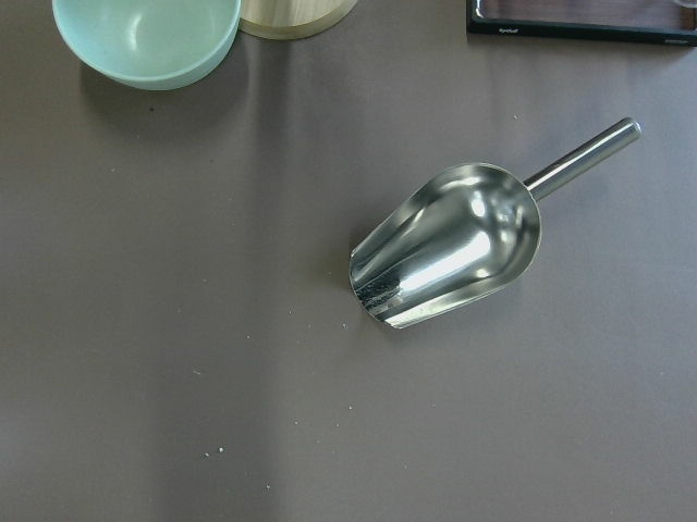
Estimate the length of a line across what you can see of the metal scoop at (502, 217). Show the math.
Actual span: about 8.7 cm
Opposite edges: (460, 165), (534, 257)
Span in the image = sqrt((534 - 460)^2 + (257 - 165)^2) = 118 px
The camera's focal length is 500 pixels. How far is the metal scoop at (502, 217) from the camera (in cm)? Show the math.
Depth = focal length * actual span / span in the image = 500 * 8.7 / 118 = 36.9 cm
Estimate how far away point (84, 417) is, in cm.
38.0
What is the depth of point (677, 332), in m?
0.409
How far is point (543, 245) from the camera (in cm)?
41.2
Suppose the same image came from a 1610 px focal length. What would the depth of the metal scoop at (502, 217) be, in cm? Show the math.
Depth = focal length * actual span / span in the image = 1610 * 8.7 / 118 = 118.7 cm
